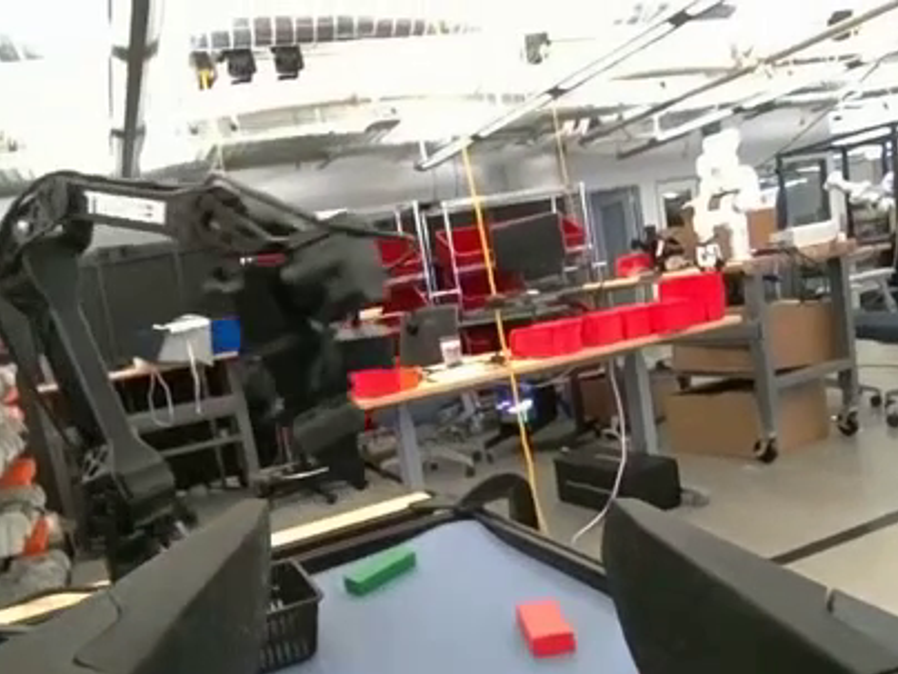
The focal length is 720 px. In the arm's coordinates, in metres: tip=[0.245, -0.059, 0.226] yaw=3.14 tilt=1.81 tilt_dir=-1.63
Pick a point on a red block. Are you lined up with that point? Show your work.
Red block: pixel (550, 635)
Going straight down, the gripper lands: below the picture
Offset right in the picture ≈ 0.079 m
Offset up in the picture ≈ 0.371 m
Picture right, in the arm's axes = (cos(yaw), sin(yaw)) = (cos(3.14), sin(3.14)) = (-1.000, 0.002)
Picture up, in the arm's axes = (-sin(yaw), cos(yaw)) = (-0.002, -1.000)
Move = offset right × picture right + offset up × picture up = 0.079 × (-1.000, 0.002) + 0.371 × (-0.002, -1.000) = (-0.080, -0.371) m
Goal = tip + move = (0.245, -0.059) + (-0.080, -0.371) = (0.165, -0.430) m
Length of the move = √((-0.080)² + (-0.371)²) = 0.380 m
Lined up (within 0.02 m)? 0.380 ≥ 0.02, so no
